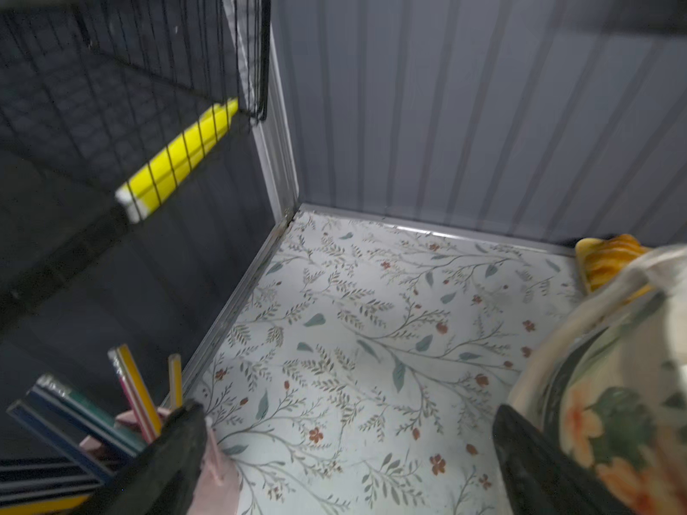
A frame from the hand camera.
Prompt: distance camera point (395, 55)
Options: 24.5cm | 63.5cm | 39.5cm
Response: 39.5cm

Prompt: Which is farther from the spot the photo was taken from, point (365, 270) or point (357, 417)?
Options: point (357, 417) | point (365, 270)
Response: point (365, 270)

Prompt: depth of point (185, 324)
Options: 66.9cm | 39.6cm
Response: 39.6cm

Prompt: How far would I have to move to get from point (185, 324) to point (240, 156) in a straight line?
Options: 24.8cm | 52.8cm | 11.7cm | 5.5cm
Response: 24.8cm

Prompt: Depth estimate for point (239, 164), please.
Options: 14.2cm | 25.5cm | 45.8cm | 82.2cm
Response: 45.8cm

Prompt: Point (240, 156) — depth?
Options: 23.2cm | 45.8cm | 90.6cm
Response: 45.8cm

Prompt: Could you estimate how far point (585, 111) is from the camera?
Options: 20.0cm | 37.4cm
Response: 37.4cm

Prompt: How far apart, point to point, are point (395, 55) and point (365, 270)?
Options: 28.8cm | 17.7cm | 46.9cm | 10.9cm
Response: 28.8cm

